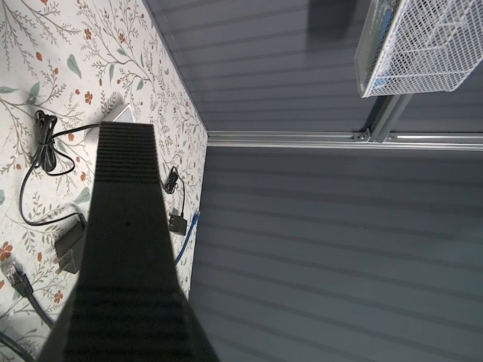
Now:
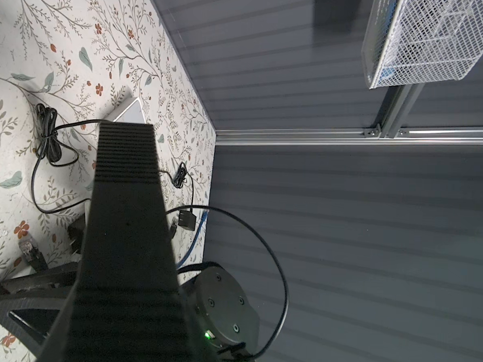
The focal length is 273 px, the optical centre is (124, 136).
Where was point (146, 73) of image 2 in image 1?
[138, 77]
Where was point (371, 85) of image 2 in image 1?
[363, 94]
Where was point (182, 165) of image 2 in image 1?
[173, 170]
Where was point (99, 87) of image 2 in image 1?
[88, 95]
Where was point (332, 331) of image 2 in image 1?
[319, 333]
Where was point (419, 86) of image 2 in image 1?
[410, 95]
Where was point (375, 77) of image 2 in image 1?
[368, 87]
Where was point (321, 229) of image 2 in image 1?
[310, 232]
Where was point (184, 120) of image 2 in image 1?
[177, 124]
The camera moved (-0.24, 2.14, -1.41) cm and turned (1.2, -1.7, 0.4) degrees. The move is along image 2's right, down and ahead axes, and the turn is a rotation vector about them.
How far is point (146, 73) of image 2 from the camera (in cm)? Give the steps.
Match in image 1: (138, 77)
Lens distortion: small
Corrected for the turn = (138, 77) rotated by (-1.2, 1.7, -0.4) degrees = (146, 83)
Shift in y = 83 - 73 = 10 px
Pixels from centre = 83 - 136 = -53 px
Depth = (focal length * move down - pixels from centre * move ahead) / shift = (273 * 2.14 - (-53) * (-1.41)) / 10 = (584.22 - 74.73) / 10 = 509.49 / 10 = 50.9 cm
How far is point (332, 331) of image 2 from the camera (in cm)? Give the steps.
Match in image 1: (319, 333)
Lens distortion: small, but non-square pixels can throw off triangulation
Estimated depth: about 65.3 cm
